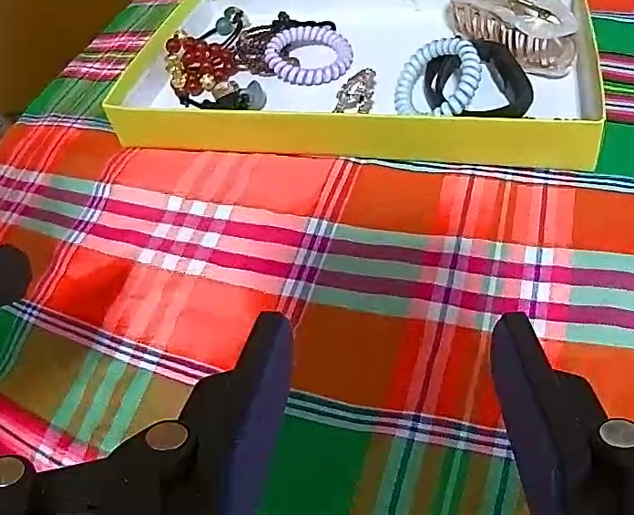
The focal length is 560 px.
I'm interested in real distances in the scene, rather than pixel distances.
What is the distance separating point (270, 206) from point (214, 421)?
200 mm

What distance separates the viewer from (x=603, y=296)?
21.4 centimetres

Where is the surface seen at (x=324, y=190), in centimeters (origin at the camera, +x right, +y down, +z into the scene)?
(0.4, -3.4, 28.1)

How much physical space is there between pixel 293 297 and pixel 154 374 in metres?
0.07

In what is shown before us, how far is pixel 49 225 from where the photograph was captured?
12.20 inches

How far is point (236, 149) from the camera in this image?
1.013 ft

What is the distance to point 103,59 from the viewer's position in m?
0.41

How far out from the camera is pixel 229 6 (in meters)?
0.38

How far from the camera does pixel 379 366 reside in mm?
221

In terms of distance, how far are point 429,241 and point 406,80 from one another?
4.01 inches

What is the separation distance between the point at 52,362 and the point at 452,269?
0.20 metres

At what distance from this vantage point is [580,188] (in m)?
0.25

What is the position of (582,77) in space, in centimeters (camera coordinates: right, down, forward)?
(14.9, -10.0, 27.9)

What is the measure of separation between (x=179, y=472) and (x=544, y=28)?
283 millimetres

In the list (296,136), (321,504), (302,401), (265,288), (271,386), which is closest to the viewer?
(271,386)

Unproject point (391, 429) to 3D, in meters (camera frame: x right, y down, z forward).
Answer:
(0.027, 0.066, 0.204)

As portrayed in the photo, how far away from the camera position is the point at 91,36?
3.122ft

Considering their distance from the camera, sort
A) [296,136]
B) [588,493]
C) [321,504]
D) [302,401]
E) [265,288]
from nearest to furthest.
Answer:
[588,493] → [321,504] → [302,401] → [265,288] → [296,136]

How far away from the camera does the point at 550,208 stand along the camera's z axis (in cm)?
24.6

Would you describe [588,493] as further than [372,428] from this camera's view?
No

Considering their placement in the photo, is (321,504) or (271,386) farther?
(321,504)

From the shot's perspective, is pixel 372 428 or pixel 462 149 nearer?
pixel 372 428

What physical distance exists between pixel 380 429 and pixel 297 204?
122 millimetres
